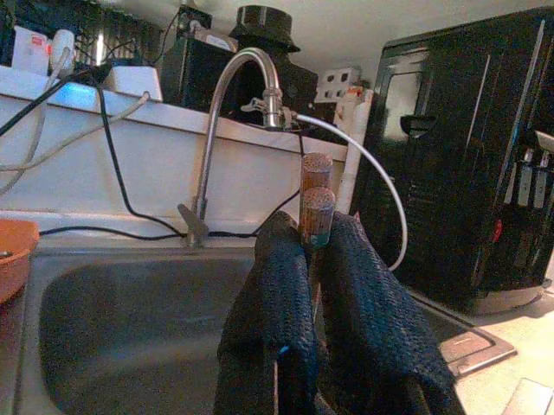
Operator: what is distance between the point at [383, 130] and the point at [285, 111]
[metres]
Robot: approximately 0.285 m
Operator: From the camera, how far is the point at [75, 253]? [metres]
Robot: approximately 0.490 m
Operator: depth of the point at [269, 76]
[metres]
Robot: approximately 0.459 m
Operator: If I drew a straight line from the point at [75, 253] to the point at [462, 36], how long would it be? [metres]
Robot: approximately 0.671 m
